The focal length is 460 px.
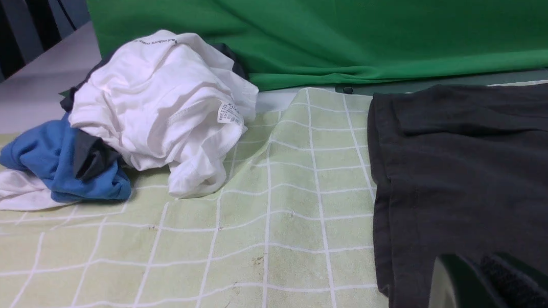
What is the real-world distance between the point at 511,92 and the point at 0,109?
0.699 m

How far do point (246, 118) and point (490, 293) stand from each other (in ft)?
1.463

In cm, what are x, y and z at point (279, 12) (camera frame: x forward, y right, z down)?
(61.0, 0.8, -18.5)

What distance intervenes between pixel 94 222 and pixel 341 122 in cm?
28.2

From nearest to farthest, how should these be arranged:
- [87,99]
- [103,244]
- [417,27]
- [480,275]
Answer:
[480,275], [103,244], [87,99], [417,27]

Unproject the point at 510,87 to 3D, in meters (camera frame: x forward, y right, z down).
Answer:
(0.558, 0.289, -0.082)

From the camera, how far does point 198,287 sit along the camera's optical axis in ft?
1.093

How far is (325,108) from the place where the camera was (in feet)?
1.855

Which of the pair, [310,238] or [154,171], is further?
[154,171]

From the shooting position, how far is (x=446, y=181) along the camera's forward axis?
405 millimetres

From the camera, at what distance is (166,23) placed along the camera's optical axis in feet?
2.069

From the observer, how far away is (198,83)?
1.518ft

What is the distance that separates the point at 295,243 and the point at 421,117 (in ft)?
0.750

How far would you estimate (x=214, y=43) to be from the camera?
62.7 cm

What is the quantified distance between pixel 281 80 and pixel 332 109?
4.44 inches

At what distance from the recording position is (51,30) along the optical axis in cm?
129.8

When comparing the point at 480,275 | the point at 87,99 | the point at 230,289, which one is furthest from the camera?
the point at 87,99

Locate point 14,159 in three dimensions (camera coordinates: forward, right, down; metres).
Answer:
(0.460, -0.250, 0.006)

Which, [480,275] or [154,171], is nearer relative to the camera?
[480,275]

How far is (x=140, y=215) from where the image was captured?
1.360ft

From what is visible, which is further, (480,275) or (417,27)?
(417,27)

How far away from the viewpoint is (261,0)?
1.983 feet

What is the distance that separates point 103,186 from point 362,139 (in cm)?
26.4
